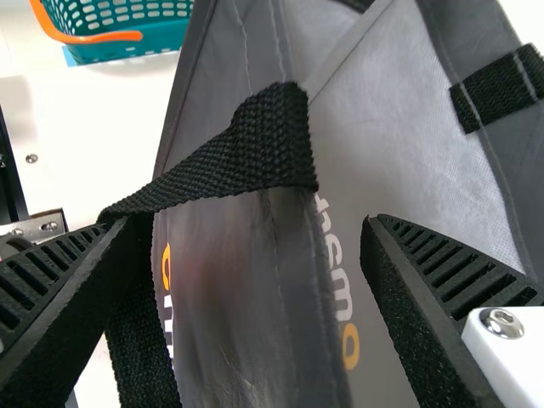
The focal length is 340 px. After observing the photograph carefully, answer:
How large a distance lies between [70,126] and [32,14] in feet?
0.752

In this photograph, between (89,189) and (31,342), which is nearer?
(31,342)

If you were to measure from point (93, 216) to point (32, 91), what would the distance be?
0.743 ft

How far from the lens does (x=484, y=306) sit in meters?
0.070

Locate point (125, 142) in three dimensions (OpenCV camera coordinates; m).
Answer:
(-0.225, -0.093, 0.509)

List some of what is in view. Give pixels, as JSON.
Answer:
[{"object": "looped black strap", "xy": [254, 144]}]

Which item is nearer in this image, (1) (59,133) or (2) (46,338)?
(2) (46,338)

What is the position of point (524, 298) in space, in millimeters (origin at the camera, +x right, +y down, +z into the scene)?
(55, 21, 72)

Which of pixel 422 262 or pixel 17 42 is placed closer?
pixel 422 262

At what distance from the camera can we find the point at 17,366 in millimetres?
61

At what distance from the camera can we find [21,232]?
1.407ft

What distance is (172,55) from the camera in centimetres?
59.0

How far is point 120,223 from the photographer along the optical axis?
10.3 centimetres

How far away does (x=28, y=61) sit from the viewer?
518 mm

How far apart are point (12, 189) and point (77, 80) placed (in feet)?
0.657

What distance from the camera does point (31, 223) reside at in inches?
17.14

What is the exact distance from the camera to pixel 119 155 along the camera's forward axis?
499mm
